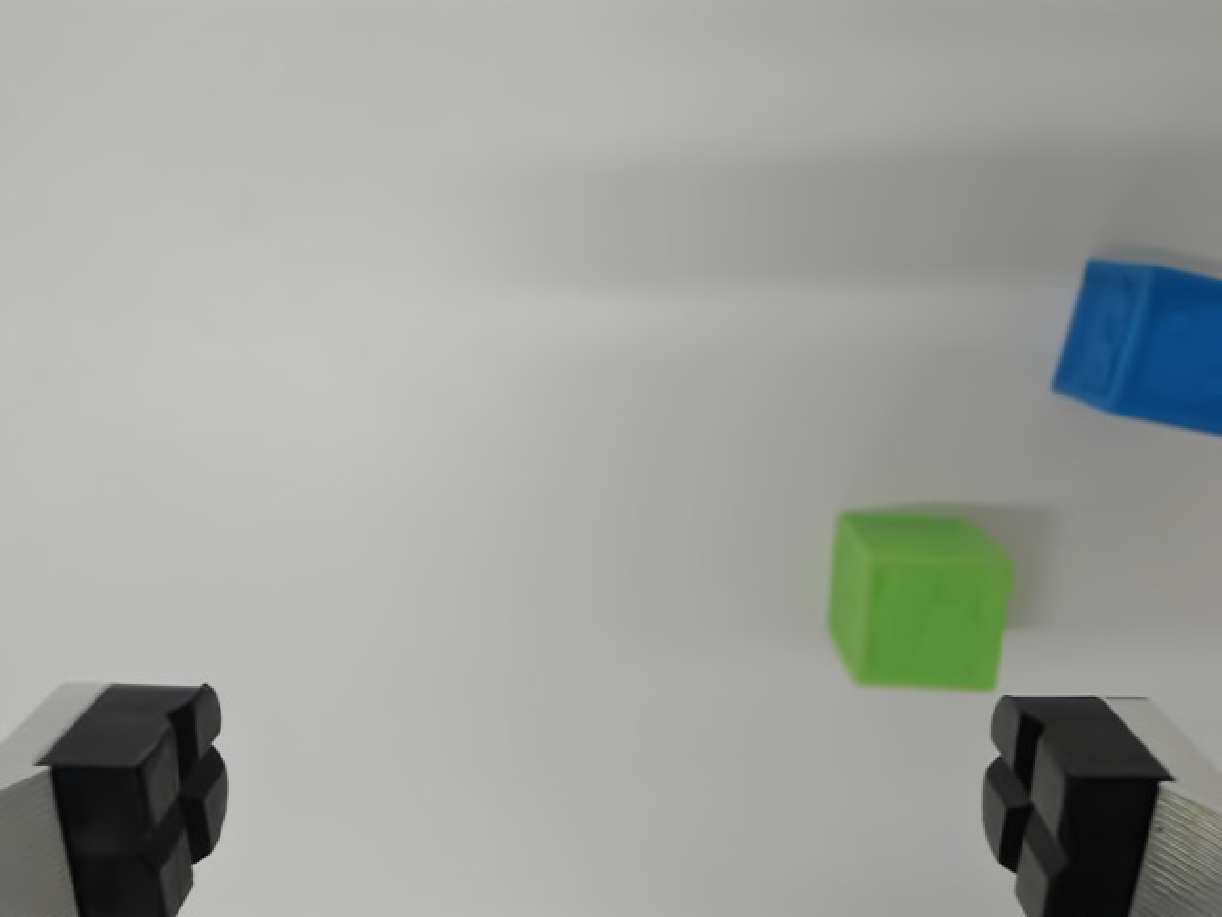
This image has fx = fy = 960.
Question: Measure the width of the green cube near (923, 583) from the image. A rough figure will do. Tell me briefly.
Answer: Somewhere near 0.07 metres.

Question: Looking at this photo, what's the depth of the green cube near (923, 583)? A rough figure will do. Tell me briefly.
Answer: Approximately 0.37 metres.

